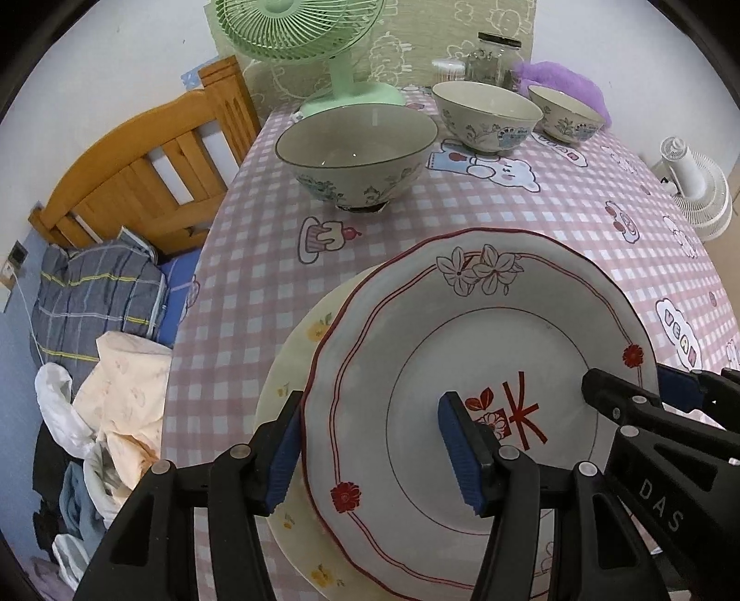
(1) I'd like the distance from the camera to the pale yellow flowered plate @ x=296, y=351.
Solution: Maybe 135 millimeters.
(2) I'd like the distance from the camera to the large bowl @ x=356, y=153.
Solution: Maybe 225 millimeters.
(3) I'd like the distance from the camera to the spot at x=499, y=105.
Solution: Maybe 248 millimeters.
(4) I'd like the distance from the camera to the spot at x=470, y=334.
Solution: Maybe 132 millimeters.
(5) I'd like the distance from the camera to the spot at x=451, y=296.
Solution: Maybe 128 millimeters.
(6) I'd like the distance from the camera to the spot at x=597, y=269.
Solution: Maybe 110 millimeters.
